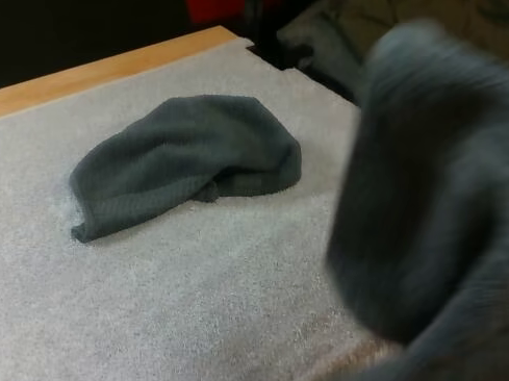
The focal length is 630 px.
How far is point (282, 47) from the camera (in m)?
0.814
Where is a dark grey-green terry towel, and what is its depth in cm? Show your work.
Pixel: (204, 148)
Opposite edges: (71, 185), (285, 129)
Apparent span = √((285 − 71)² + (185 − 129)²) = 221 px
Physical span ≈ 20.4 cm
Depth = focal length × physical span ÷ apparent span = 630 × 20.4 ÷ 221 = 58.2 cm
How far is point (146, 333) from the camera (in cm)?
44.4
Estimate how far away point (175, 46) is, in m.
0.750
